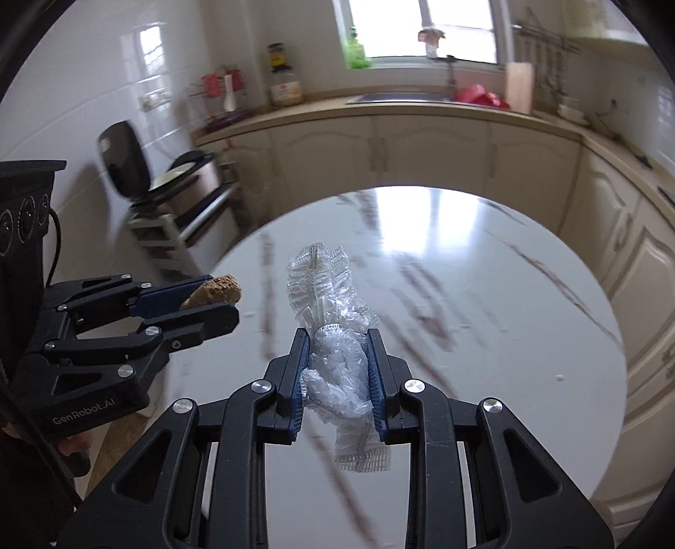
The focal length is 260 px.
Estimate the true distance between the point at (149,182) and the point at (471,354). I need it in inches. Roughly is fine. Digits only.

34

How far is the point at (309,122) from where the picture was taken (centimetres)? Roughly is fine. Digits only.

86

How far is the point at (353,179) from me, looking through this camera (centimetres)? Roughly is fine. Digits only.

99

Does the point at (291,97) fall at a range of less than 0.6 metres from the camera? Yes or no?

no

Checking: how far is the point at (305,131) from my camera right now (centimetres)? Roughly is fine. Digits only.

89

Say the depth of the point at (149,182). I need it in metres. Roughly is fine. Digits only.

0.62

